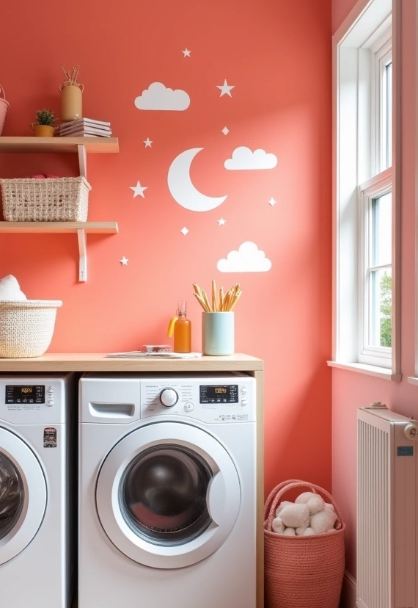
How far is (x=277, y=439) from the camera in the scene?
9.08 ft

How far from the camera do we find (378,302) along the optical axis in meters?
2.61

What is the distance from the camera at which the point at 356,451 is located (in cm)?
244

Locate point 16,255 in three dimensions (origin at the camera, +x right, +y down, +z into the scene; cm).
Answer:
(-80, -20, 275)

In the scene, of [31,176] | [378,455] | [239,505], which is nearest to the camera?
[378,455]

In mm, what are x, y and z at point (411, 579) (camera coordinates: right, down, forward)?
(537, 730, 1749)

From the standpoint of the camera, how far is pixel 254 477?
2.25m

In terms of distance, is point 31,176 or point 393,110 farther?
point 31,176

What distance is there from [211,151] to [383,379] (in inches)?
48.2

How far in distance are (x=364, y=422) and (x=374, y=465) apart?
0.48ft

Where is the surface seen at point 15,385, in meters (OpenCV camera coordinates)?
(-0.64, 0.27, 2.20)

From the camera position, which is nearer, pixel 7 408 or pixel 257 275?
pixel 7 408

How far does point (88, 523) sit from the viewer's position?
2189 mm

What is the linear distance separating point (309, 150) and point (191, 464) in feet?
4.61

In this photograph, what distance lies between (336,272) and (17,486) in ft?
4.85

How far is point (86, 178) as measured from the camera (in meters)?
2.77

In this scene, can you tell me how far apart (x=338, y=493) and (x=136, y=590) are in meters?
0.93

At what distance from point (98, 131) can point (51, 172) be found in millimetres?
295

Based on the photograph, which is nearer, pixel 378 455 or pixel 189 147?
pixel 378 455

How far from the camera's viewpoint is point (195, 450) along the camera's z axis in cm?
222

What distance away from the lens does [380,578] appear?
6.07 ft

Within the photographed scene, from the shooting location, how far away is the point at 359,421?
2076 mm

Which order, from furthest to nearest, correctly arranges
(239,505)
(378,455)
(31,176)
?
(31,176) → (239,505) → (378,455)
